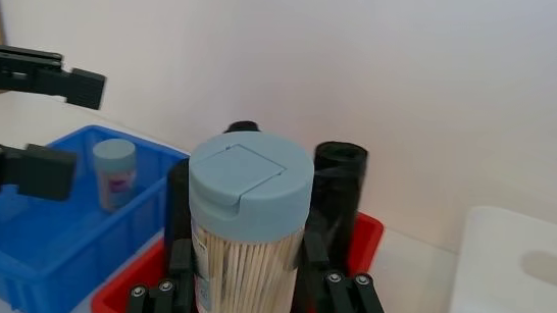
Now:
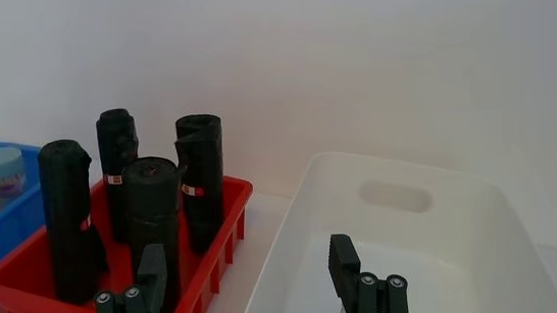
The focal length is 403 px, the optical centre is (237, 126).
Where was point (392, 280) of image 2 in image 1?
on the gripper
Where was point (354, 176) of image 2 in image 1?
[519, 240]
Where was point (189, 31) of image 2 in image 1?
[327, 35]
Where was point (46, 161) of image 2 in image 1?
[176, 185]
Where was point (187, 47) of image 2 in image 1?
[321, 53]
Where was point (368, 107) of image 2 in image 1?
[545, 154]
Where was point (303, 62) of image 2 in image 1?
[465, 88]
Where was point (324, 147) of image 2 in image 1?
[472, 190]
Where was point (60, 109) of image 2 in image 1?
[171, 100]
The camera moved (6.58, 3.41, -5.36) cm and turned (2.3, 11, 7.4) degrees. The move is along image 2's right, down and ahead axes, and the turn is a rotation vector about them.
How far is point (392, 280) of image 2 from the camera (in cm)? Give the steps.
In image 1: it moves with the camera, so can't triangulate
Depth by eye ≈ 13.9 cm
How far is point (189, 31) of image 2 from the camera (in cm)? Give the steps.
In image 1: (327, 35)
Lens distortion: small
Without the rotation = (327, 35) rotated by (-2.3, -11, -7.4) degrees = (237, 48)
Shift in x = 237 - 189 = 48 px
Pixels from centre = 237 - 237 = 0 px
Depth = (focal length × move right - pixels from centre × move ahead) / shift = (403 × 6.58 - 0 × (-5.36)) / 48 = (2651.74 - 0) / 48 = 2651.74 / 48 = 55.2 cm
